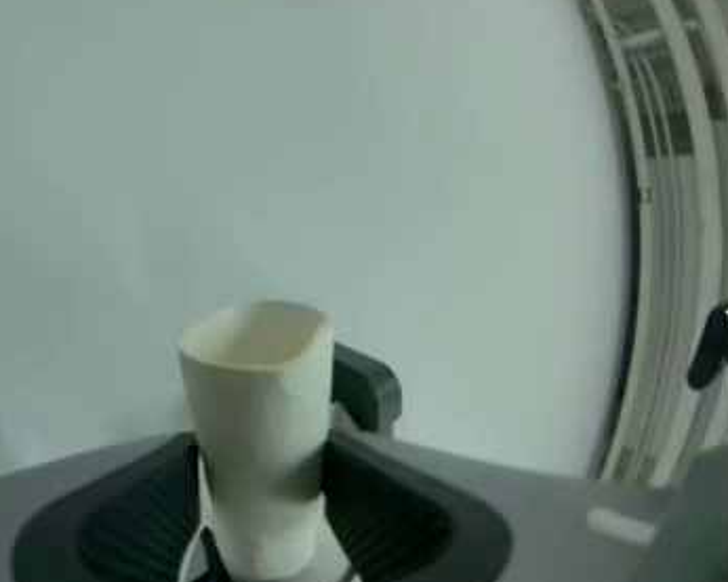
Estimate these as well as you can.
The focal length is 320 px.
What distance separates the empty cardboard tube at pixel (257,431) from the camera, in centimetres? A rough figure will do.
9 centimetres.

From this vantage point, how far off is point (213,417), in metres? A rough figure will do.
0.08 metres.

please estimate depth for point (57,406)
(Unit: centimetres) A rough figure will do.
14 centimetres.

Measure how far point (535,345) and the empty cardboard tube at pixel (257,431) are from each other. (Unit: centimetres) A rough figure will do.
48 centimetres.

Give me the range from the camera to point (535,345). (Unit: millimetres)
474 millimetres.

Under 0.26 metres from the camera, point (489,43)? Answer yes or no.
No.

